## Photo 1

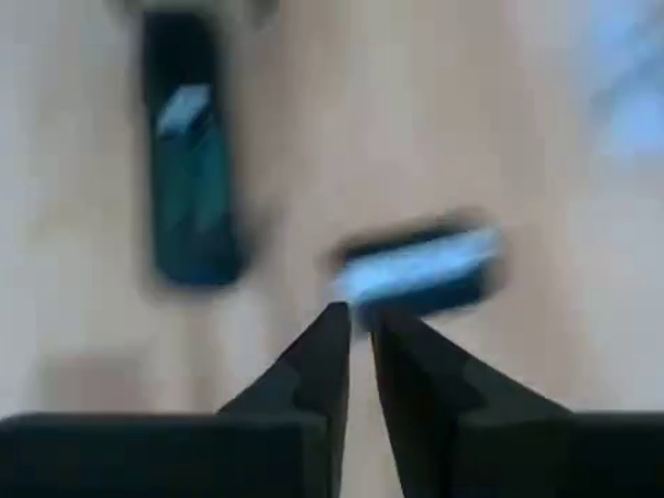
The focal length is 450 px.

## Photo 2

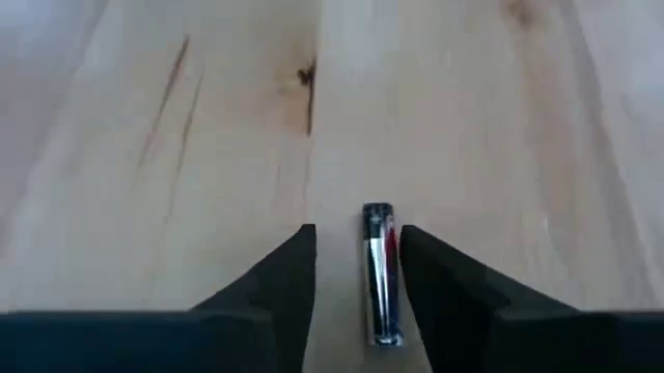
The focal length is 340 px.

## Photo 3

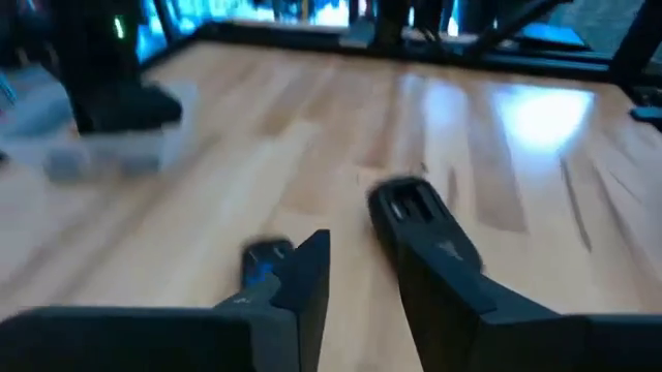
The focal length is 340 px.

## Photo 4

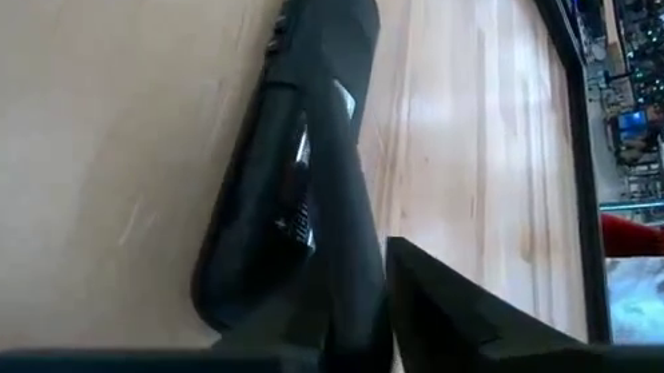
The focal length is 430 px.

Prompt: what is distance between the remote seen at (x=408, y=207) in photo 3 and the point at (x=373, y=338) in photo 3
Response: approx 10.6 cm

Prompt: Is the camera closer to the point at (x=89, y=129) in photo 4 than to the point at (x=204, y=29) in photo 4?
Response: Yes.

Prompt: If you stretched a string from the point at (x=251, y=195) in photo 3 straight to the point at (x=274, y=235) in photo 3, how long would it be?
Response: Around 5.9 cm, point to point.

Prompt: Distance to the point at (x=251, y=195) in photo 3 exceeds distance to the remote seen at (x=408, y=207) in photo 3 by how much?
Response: My estimate is 5.6 cm.

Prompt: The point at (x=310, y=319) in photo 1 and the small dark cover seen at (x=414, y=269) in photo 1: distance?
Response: About 4.9 cm.

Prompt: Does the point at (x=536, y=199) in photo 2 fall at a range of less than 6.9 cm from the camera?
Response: No.

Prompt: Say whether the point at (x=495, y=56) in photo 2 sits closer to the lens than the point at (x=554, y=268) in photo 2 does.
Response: No.

